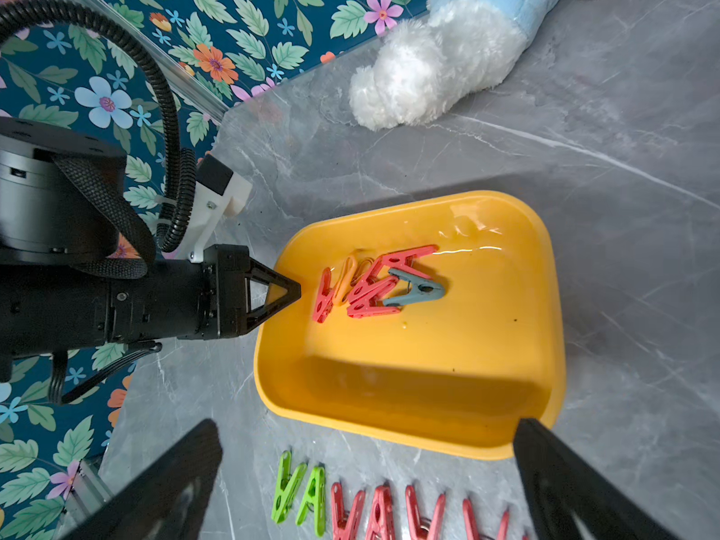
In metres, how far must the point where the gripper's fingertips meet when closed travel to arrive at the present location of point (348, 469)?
0.223

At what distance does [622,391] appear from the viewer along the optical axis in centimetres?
19.9

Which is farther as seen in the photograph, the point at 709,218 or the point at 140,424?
the point at 140,424

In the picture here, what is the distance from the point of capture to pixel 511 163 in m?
0.284

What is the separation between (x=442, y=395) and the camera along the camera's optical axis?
9.84 inches

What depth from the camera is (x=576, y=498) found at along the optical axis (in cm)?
6.6

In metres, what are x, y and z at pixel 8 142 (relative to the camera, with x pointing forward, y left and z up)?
(0.126, 0.150, 0.051)

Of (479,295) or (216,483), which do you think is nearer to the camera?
(479,295)

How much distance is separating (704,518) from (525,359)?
108 millimetres

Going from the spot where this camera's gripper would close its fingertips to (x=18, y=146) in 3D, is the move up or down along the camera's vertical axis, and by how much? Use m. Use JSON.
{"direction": "up", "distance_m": 0.098}

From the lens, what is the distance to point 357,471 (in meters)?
0.277

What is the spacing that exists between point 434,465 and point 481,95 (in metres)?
0.337

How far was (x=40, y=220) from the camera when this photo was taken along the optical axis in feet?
0.453

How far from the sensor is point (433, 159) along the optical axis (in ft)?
1.092

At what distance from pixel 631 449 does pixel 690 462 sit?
0.083ft

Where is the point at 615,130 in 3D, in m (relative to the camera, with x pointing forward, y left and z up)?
(0.246, -0.208, 0.106)

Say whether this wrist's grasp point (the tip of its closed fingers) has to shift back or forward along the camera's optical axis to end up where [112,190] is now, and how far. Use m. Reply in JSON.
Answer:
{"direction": "forward", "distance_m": 0.052}

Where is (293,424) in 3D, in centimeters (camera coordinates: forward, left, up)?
(33.1, 7.2, -15.6)

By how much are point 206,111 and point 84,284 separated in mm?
662

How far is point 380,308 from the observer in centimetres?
29.5

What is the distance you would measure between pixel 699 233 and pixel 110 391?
0.850 meters

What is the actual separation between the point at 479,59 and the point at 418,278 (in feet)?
0.587

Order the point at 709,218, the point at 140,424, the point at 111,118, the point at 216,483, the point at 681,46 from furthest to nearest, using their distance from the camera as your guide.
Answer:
the point at 111,118 → the point at 140,424 → the point at 216,483 → the point at 681,46 → the point at 709,218

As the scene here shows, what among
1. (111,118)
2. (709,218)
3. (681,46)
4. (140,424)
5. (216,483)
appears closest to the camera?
(709,218)

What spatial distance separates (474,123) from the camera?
31.8cm

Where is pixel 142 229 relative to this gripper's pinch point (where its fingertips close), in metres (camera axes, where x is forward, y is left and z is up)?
(0.072, 0.122, 0.070)

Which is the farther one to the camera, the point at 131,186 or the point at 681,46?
the point at 131,186
